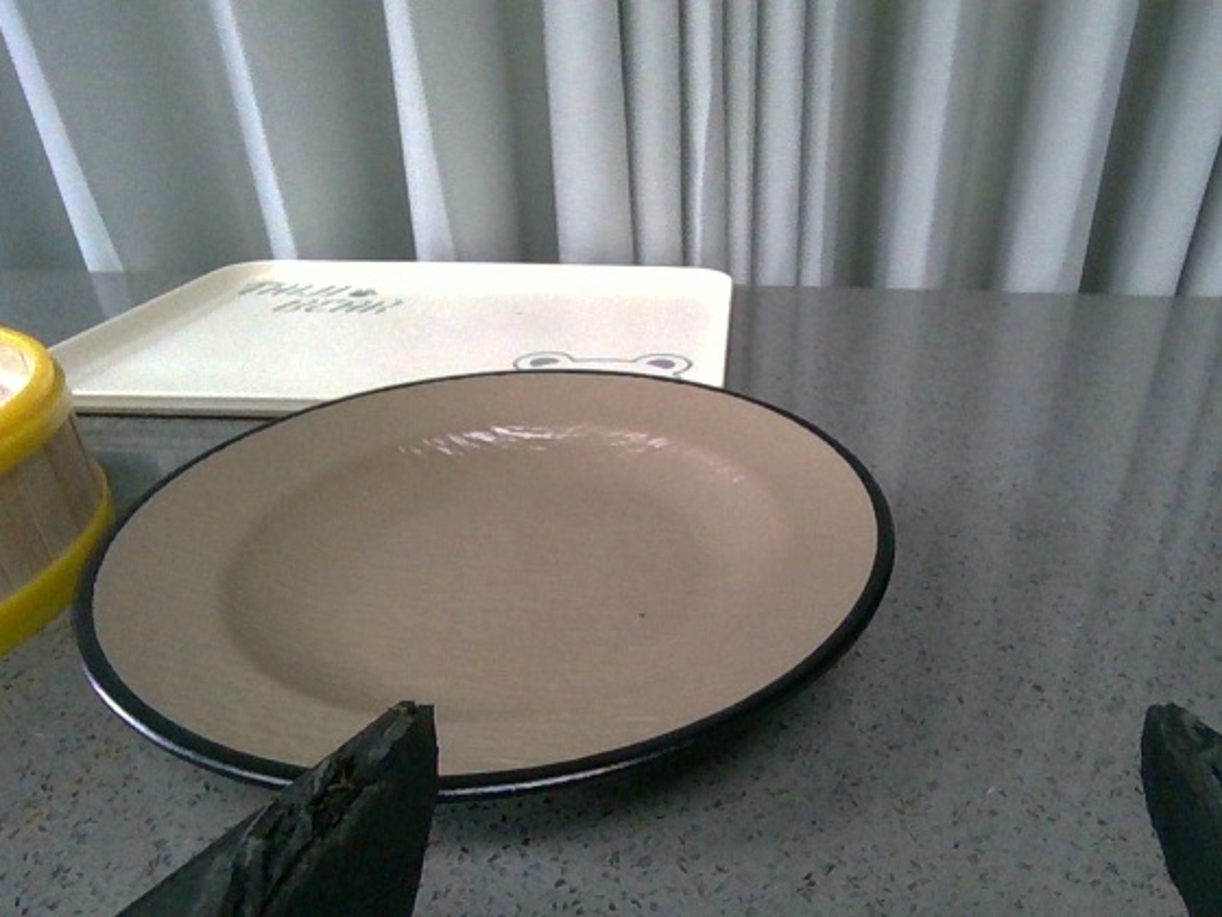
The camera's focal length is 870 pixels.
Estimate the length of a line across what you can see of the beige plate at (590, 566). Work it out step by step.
True size ≈ 20.4 cm
Opposite edges: (79, 625), (891, 543)
Size in pixels = √((891 − 79)² + (625 − 543)²) = 816 px
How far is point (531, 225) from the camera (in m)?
0.68
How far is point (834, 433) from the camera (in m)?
0.43
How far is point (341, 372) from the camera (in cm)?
49.3
